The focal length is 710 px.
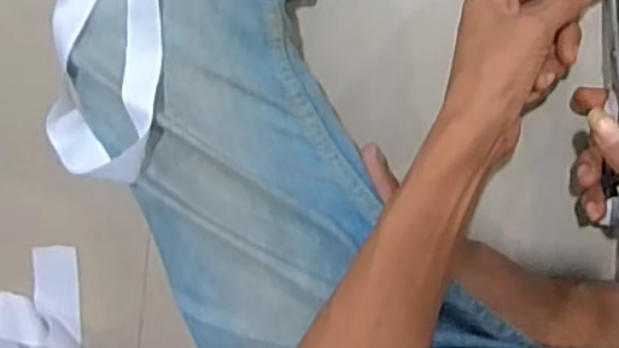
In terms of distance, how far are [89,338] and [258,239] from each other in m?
0.240

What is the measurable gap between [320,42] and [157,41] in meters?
0.133

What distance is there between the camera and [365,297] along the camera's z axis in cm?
38.3

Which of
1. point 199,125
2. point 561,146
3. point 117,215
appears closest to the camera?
point 199,125

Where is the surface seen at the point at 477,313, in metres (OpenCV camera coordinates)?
(0.104, 0.085, 0.440)

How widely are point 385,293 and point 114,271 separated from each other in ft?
0.905

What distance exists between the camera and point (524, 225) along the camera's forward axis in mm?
487

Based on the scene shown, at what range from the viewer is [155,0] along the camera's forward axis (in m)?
0.398

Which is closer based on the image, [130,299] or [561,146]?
[561,146]

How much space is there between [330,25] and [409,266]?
0.628ft

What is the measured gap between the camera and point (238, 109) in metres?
0.421

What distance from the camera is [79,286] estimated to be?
1.966 ft

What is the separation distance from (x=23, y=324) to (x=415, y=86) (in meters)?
0.363

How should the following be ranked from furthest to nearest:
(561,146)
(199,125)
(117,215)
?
(117,215) > (561,146) > (199,125)

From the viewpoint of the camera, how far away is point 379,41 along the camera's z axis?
489mm

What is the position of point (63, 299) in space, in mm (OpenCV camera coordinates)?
(-188, 95, 605)

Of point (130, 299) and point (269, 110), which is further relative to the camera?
point (130, 299)

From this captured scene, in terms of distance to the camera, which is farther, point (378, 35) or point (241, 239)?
point (378, 35)

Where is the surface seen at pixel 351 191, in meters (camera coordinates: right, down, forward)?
(0.027, 0.010, 0.437)

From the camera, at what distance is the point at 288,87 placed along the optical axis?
17.04 inches

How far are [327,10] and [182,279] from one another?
0.657 feet

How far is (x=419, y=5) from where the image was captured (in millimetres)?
474

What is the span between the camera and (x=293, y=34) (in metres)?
0.500
